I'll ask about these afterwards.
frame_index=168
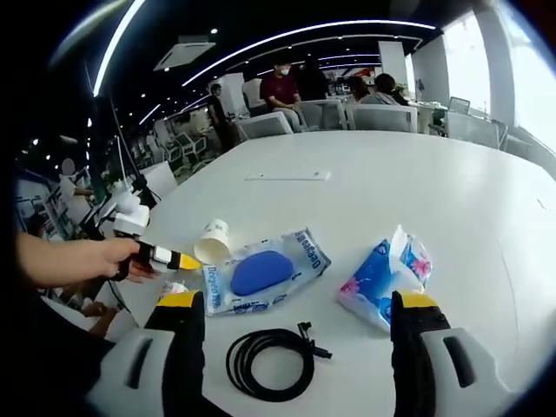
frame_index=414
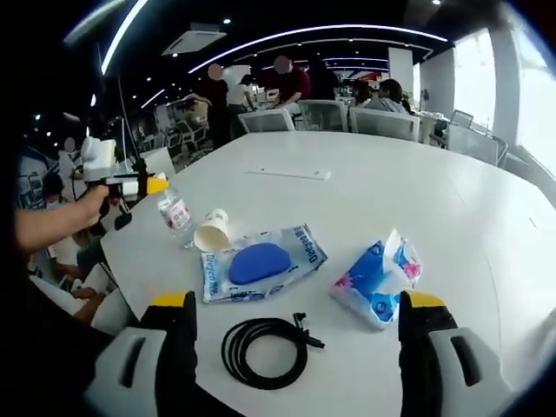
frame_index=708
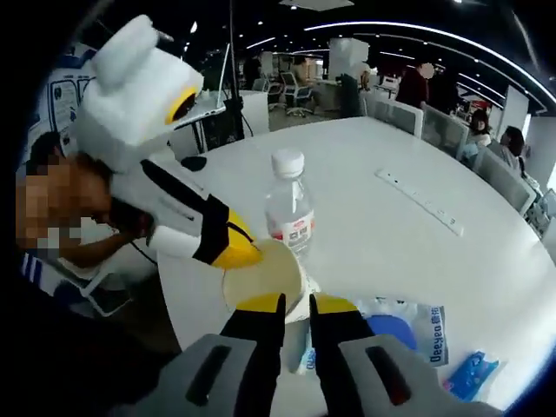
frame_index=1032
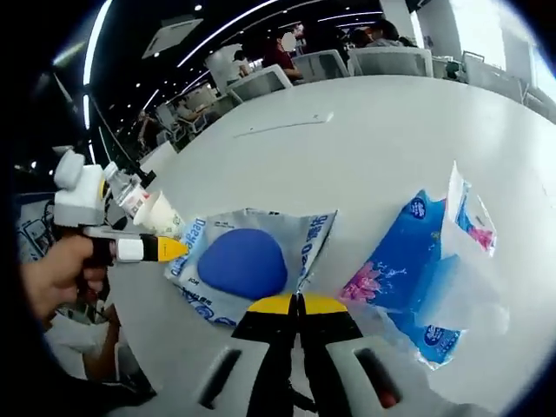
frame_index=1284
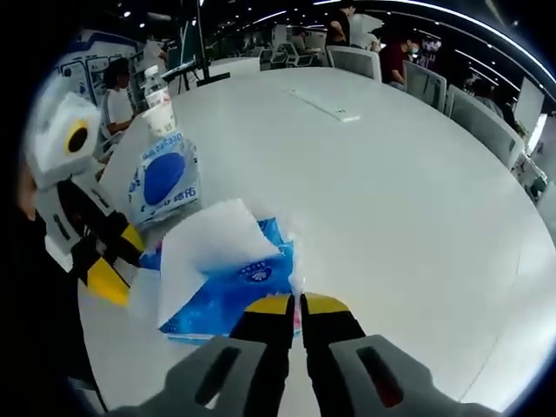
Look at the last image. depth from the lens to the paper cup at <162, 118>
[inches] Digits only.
10.2
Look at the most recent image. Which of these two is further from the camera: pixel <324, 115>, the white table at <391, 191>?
pixel <324, 115>
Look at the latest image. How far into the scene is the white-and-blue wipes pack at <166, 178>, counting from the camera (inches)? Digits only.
8.9
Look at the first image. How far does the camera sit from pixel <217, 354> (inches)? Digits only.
7.9
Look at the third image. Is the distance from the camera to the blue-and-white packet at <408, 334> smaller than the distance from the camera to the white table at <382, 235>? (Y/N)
Y.
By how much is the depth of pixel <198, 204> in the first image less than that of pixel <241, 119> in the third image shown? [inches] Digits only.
8.0
